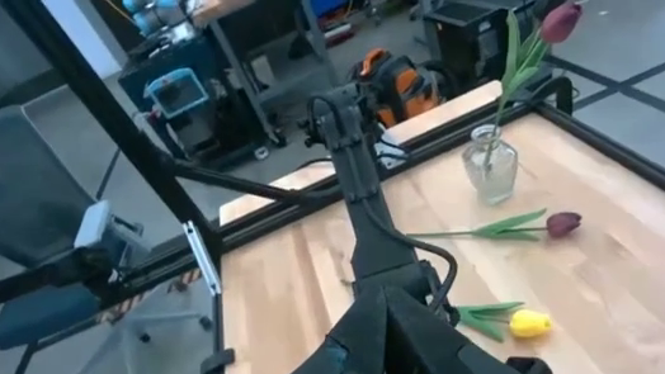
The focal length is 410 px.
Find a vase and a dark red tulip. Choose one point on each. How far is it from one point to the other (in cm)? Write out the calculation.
Vase: at (493, 173), depth ~ 66.3 cm
Dark red tulip: at (564, 222), depth ~ 59.2 cm
Difference across the image ~ 11.3 cm
Depth difference = 66.3 - 59.2 = 7.1 cm
Distance = sqrt(difference across the image**2 + depth difference**2) = sqrt(11.3**2 + 7.1**2) = 13.3 cm
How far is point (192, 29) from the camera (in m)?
2.485
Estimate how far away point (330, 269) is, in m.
0.728
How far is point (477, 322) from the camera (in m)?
0.552
